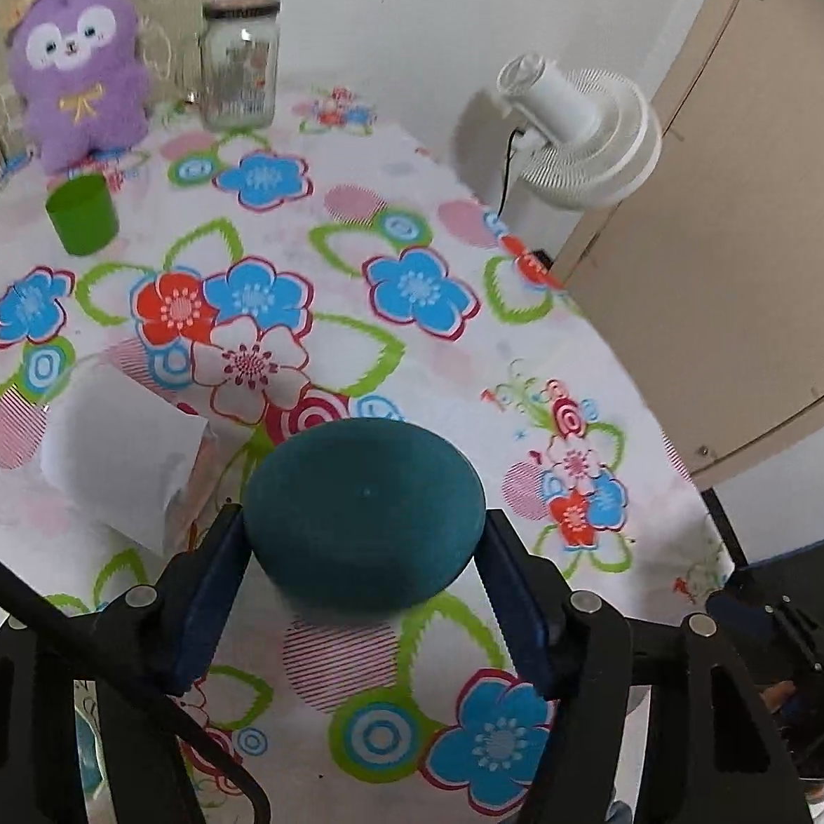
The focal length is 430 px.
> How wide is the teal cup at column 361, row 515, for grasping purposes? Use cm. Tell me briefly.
Something like 5.9 centimetres.
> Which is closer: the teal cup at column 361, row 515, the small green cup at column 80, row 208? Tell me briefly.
Should be the teal cup.
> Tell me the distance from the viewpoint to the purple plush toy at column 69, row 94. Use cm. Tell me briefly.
Roughly 25.4 centimetres from the viewpoint.
